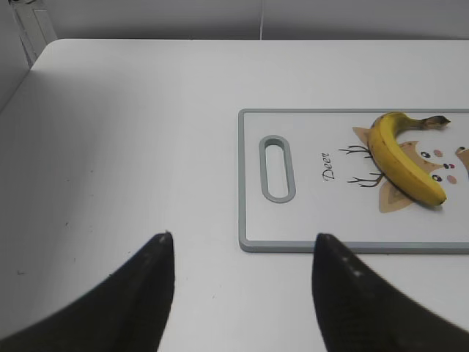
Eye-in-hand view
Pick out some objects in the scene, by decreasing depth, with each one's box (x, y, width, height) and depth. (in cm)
- yellow banana: [369, 112, 81, 94], 43.9 cm
- white cutting board: [240, 110, 229, 143], 43.3 cm

